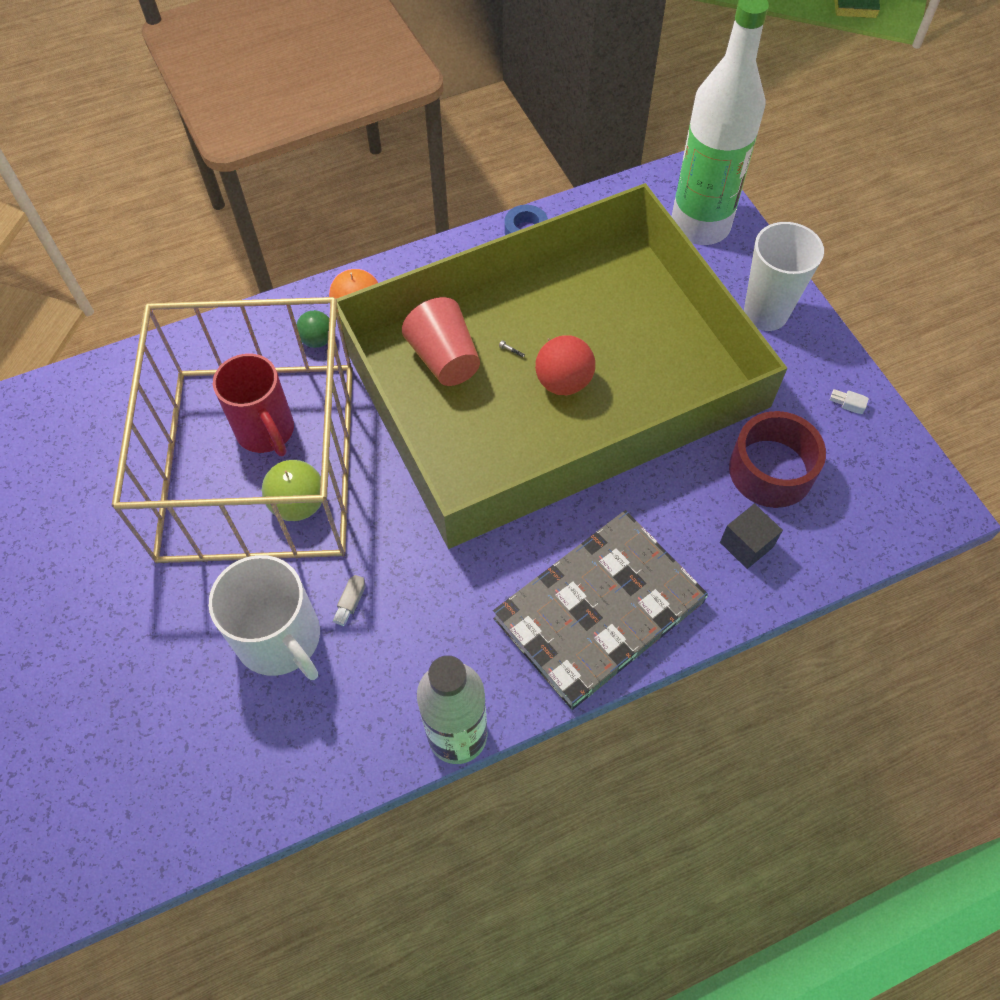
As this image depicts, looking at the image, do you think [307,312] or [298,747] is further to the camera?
[307,312]

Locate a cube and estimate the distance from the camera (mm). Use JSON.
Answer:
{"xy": [750, 536], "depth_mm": 995}

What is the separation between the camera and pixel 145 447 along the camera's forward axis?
3.299ft

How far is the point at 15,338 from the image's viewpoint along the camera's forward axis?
2.016 metres

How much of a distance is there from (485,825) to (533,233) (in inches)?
36.68

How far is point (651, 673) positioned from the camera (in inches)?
38.18

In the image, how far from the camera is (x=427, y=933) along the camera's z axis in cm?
150.1

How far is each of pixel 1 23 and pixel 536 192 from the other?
1.468 metres

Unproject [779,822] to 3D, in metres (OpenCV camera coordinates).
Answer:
(0.444, 0.513, 1.574)

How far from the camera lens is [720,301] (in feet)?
3.659

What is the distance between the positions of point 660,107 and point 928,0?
81.0cm

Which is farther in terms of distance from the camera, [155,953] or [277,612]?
[155,953]

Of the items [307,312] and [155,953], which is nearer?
[307,312]

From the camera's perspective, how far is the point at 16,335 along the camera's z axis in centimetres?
202.0

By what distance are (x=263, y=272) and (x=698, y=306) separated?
101.1cm

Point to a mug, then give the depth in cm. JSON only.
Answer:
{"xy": [258, 415], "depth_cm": 103.0}

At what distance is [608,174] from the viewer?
7.180 feet

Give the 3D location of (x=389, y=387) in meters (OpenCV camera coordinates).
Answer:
(-0.126, -0.128, 1.128)

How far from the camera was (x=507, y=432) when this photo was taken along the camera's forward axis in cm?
109.8
